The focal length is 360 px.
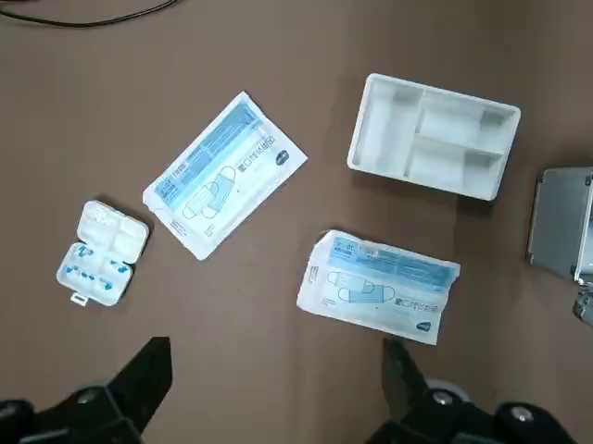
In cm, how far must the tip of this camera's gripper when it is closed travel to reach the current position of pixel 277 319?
47.1

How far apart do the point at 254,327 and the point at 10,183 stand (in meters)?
0.476

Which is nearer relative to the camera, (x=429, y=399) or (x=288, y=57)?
(x=429, y=399)

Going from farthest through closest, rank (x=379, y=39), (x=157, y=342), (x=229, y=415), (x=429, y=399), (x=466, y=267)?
(x=229, y=415), (x=466, y=267), (x=379, y=39), (x=157, y=342), (x=429, y=399)

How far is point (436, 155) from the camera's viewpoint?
0.573 metres

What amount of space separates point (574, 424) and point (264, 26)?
0.849 metres

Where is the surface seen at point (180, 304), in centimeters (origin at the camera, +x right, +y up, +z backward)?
(-20.2, -13.3, -61.5)

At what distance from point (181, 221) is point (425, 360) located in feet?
1.568

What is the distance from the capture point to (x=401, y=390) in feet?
0.358

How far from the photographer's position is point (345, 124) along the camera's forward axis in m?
0.571

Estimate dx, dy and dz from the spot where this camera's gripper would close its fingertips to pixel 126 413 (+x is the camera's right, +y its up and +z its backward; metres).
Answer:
(-0.043, -0.005, 0.050)

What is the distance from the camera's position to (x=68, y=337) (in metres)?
0.629

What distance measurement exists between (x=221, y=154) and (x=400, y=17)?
0.349 metres

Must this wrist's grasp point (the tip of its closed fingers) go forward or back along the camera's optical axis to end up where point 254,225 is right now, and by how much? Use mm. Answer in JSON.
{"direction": "forward", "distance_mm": 438}

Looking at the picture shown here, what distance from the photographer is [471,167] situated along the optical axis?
0.574m

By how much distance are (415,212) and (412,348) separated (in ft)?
0.769

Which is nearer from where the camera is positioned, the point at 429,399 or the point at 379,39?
the point at 429,399

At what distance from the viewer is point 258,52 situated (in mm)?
560

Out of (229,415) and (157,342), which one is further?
(229,415)

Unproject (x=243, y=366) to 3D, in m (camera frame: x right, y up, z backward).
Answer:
(-0.096, -0.245, -0.627)

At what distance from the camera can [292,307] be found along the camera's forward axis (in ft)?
2.004

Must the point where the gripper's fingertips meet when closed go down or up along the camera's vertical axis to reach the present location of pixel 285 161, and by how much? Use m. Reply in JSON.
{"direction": "up", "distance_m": 0.156}

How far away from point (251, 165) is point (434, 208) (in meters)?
0.304

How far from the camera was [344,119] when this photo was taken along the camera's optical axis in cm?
57.0

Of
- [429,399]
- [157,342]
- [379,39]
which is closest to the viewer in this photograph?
[429,399]

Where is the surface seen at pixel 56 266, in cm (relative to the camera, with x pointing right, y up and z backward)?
(-41.5, -6.8, -61.3)

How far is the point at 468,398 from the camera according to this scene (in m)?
0.623
